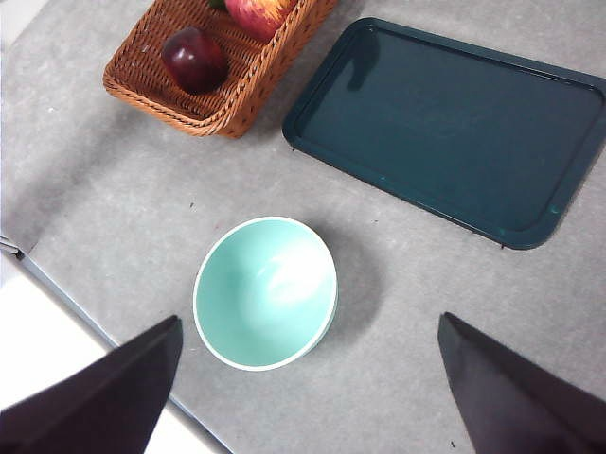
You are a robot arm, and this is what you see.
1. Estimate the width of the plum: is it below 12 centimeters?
yep
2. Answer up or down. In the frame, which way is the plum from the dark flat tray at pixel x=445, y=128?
up
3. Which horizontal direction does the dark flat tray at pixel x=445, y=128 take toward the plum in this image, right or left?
left
